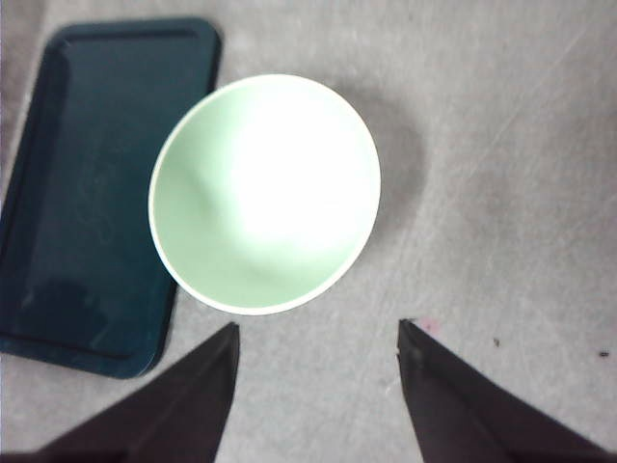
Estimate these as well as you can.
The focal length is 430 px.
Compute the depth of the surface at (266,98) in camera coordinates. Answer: That's 26.5 cm.
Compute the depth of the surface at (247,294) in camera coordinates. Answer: That's 24.7 cm.
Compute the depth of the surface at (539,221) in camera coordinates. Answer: That's 25.1 cm.
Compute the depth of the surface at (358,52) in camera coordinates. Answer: That's 30.1 cm.
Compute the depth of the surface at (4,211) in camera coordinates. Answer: That's 34.3 cm.
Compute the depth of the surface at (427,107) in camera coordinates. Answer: That's 28.1 cm.
